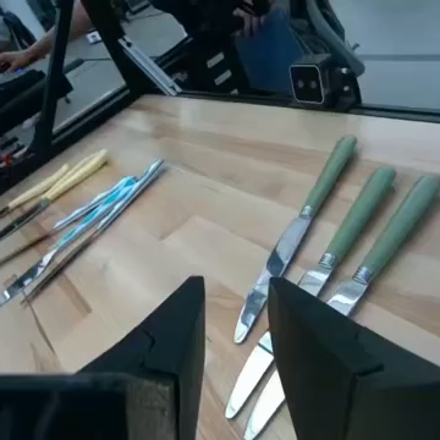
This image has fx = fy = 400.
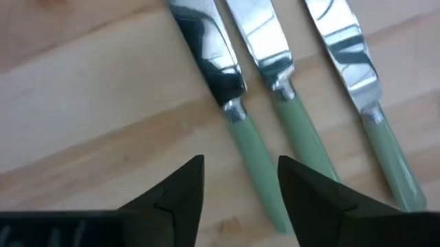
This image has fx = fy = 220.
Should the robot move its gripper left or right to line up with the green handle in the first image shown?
right
